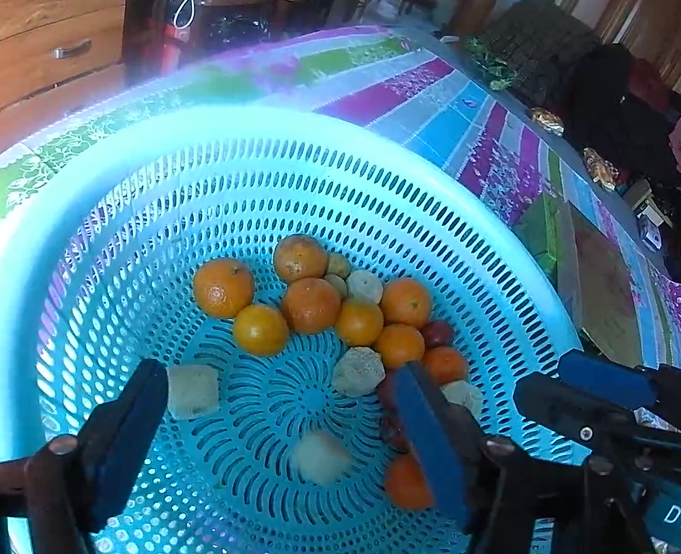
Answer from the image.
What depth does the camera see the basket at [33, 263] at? 10.5 centimeters
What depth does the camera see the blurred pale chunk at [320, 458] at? 20.9 centimeters
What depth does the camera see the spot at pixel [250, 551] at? 16.5 centimeters
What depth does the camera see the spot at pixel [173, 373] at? 18.2 centimeters
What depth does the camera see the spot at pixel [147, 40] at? 94.3 centimeters
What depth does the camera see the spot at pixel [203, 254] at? 25.4 centimeters
